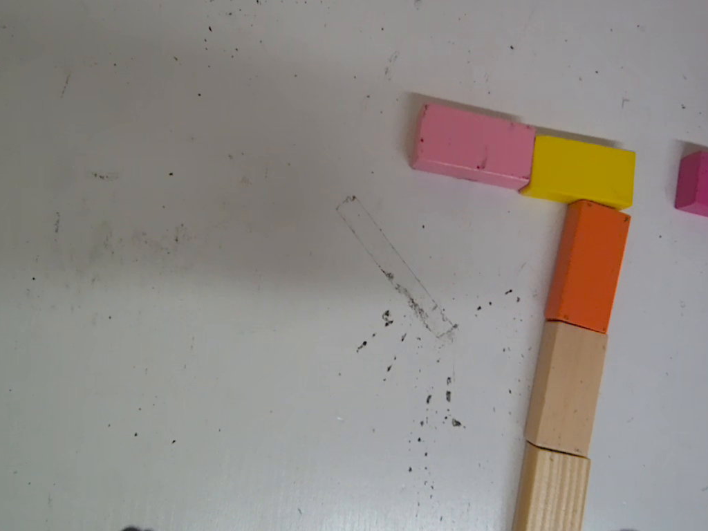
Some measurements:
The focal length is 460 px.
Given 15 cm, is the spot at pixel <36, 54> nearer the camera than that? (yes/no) No.
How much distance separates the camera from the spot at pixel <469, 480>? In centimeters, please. Close to 23.1 cm.
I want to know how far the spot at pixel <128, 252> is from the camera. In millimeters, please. Approximately 231 mm.
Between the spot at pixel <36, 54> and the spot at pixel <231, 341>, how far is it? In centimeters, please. They're about 15.9 cm apart.
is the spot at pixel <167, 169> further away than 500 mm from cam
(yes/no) No.
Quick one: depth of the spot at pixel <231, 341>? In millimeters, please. Approximately 230 mm.
